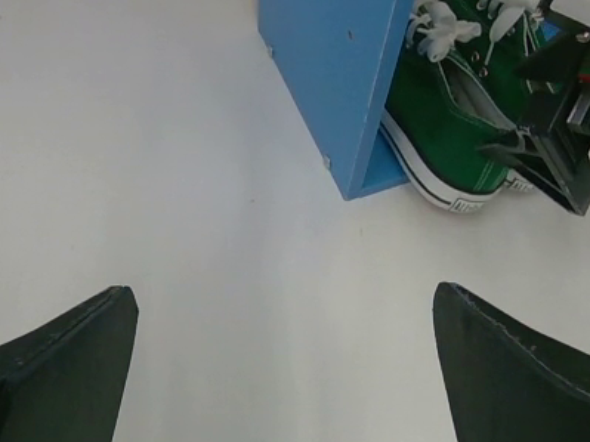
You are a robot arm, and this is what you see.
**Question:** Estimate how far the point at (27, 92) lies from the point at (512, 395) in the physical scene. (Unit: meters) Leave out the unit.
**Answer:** 0.492

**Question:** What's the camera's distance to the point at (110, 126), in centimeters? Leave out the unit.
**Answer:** 47.4

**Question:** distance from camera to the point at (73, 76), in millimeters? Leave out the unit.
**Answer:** 498

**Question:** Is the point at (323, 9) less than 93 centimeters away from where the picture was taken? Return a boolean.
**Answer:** true

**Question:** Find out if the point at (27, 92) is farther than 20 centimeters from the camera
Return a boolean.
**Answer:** true

